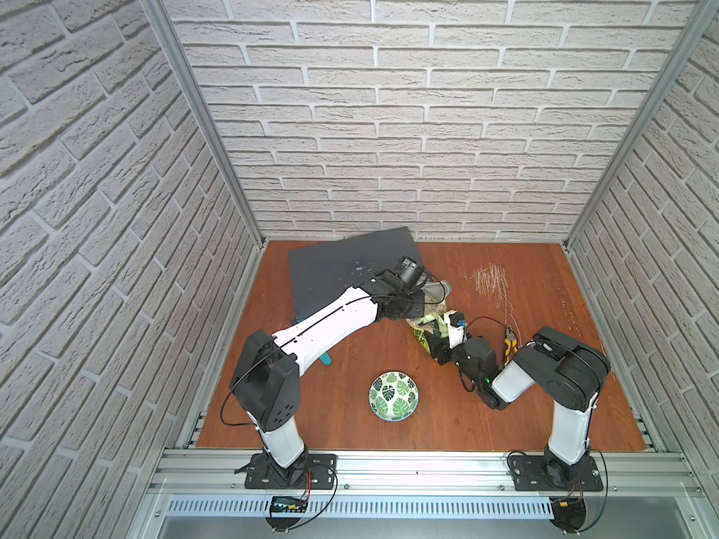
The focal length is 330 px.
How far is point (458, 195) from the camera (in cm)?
111.8
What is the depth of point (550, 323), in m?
1.015
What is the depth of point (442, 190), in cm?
110.2
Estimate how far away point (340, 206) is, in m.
1.152
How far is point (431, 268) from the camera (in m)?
1.148
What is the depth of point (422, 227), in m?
1.231
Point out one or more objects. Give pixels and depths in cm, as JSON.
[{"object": "aluminium front rail", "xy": [396, 473], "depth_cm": 77.4}, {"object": "leaf pattern breakfast bowl", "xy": [394, 396], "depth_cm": 85.8}]
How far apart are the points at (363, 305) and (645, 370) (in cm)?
83.7
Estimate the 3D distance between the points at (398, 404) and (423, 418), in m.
0.073
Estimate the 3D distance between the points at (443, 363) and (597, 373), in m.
0.414
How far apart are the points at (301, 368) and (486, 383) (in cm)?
46.7
